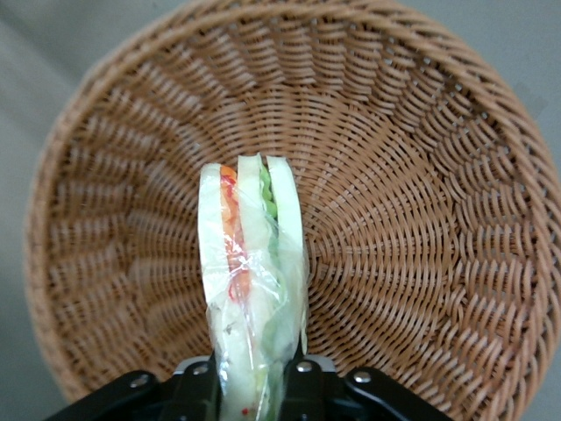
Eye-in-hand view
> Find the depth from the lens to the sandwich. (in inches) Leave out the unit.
5.3
